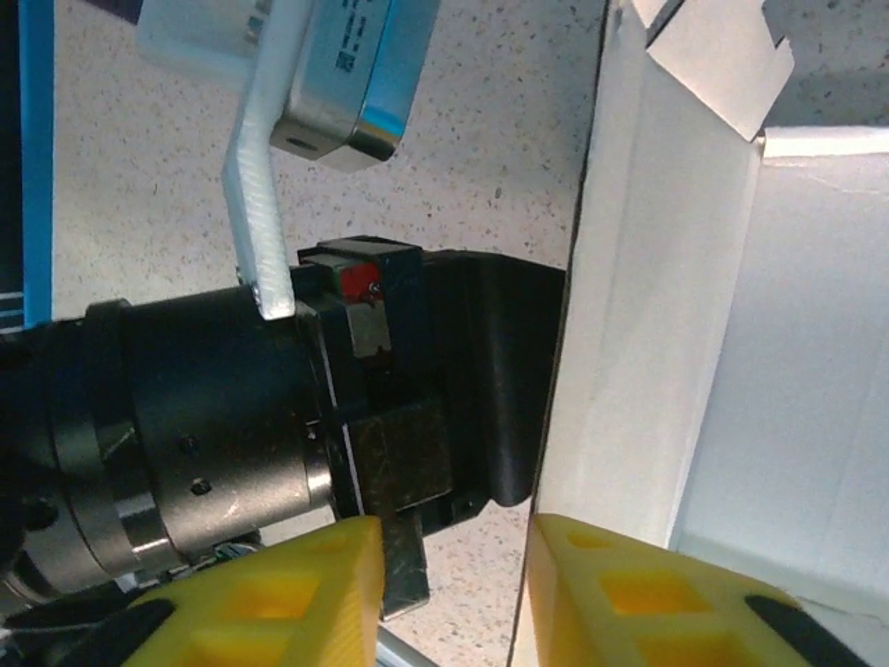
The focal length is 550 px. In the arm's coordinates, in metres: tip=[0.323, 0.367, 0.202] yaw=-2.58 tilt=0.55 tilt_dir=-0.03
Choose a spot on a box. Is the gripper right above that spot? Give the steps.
Box: pixel (729, 256)
Going straight down, the gripper lands at: (523, 469)
Error right in the picture ≈ 0.038 m
Error up in the picture ≈ 0.046 m
Picture right, in the arm's axes = (cos(yaw), sin(yaw)) = (cos(-2.58), sin(-2.58)) = (-0.846, -0.533)
Picture up, in the arm's axes = (-sin(yaw), cos(yaw)) = (0.533, -0.846)
Move = error right × picture right + error up × picture up = 0.038 × (-0.846, -0.533) + 0.046 × (0.533, -0.846) = (-0.008, -0.059) m
Goal = tip + move = (0.323, 0.367) + (-0.008, -0.059) = (0.315, 0.308) m
Length of the move = √((-0.008)² + (-0.059)²) = 0.060 m
Lined up (within 0.02 m)? 0.060 ≥ 0.02, so no
